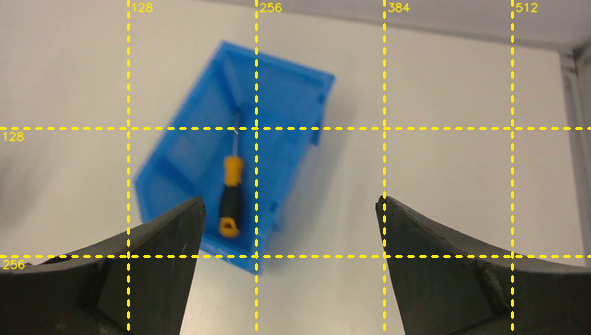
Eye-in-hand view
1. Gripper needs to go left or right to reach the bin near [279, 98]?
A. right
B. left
B
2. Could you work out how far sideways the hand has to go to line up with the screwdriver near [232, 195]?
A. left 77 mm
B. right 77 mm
A
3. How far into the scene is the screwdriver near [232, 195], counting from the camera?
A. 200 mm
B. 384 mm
B
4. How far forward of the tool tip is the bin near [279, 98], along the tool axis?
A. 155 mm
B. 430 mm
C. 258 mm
C
